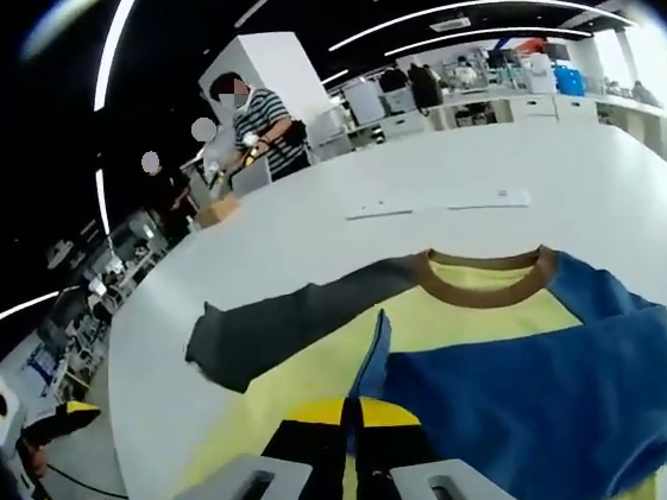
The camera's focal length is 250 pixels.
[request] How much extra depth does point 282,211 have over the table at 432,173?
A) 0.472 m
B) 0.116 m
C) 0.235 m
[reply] C)
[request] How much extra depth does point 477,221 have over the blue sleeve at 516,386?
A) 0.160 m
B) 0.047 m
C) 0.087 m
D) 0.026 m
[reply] A)
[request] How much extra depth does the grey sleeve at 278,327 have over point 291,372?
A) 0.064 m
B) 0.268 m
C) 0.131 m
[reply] A)
